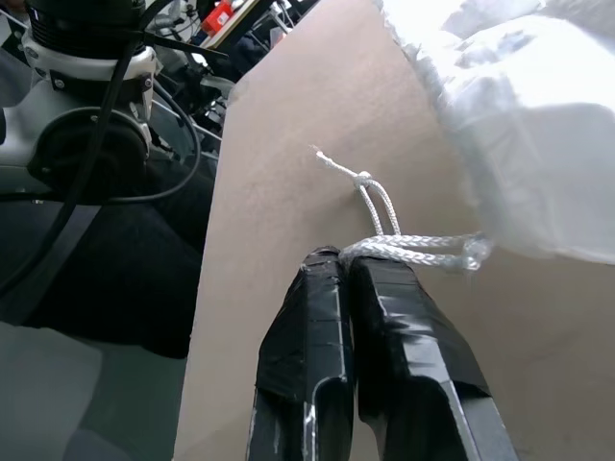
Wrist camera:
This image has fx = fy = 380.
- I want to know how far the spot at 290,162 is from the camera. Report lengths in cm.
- 25.6 centimeters.
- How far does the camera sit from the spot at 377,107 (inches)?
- 8.7 inches.
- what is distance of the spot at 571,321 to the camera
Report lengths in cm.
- 9.0 centimeters.
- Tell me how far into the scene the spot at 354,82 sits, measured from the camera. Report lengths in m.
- 0.261 meters.
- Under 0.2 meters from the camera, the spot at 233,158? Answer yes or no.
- No.
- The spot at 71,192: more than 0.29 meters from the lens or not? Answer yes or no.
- No.
